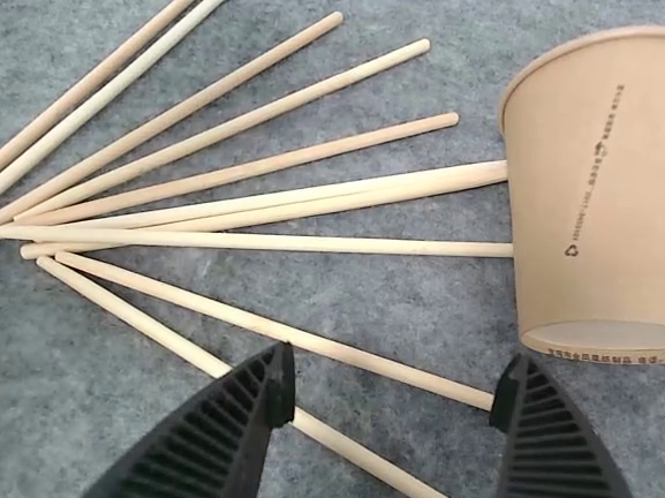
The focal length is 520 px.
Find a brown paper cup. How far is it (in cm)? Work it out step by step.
Location: (595, 115)
Edge pixels: (595, 34), (595, 361)
Span in the image = 361 - 34 = 327 px
Actual span ≈ 9.3 cm
Depth = focal length · actual span / span in the image = 520 · 9.3 / 327 = 14.8 cm
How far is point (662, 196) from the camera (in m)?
0.13
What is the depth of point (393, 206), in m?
0.20
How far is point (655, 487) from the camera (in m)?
0.16
